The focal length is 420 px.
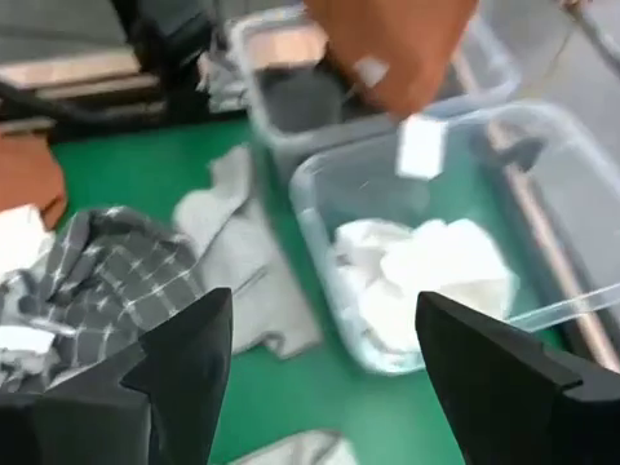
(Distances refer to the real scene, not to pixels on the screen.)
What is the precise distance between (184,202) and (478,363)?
0.415 m

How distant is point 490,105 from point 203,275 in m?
0.325

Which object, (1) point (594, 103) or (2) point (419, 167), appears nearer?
(2) point (419, 167)

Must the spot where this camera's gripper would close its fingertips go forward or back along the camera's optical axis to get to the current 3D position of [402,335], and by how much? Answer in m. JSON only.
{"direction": "forward", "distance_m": 0.216}

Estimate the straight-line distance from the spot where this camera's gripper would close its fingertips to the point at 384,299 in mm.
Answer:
235

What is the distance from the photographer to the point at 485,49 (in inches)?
16.71

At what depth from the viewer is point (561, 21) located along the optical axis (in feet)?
6.634

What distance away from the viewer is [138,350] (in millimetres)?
68

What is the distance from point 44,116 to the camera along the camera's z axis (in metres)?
0.515

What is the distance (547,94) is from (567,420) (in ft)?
6.752

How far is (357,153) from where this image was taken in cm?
37.3

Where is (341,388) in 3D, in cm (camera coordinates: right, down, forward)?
(3.1, 15.2, 41.0)

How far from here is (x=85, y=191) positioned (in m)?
0.517

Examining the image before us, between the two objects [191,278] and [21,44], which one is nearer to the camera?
[191,278]

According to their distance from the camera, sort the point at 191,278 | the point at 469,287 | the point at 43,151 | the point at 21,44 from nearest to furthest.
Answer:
the point at 469,287
the point at 191,278
the point at 43,151
the point at 21,44

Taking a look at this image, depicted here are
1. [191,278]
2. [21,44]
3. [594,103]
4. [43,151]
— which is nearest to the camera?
[191,278]

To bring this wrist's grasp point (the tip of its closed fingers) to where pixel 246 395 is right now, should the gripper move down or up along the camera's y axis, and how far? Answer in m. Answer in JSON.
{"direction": "down", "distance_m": 0.141}

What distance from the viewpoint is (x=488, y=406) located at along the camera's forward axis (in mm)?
76

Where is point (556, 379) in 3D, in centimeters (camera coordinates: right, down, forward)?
(3.6, 2.2, 6.3)

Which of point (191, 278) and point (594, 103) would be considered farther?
point (594, 103)

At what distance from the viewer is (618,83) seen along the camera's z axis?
1.812 m

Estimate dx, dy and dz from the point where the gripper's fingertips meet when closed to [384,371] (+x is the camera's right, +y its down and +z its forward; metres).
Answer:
(0.045, 0.075, 0.174)

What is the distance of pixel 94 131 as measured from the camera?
55.4 centimetres

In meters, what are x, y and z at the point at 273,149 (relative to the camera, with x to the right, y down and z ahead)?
(-0.033, -0.075, 0.375)

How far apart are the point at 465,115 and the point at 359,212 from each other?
13.8 cm

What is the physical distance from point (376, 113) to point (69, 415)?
38.6 centimetres

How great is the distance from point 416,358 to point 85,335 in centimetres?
32.6
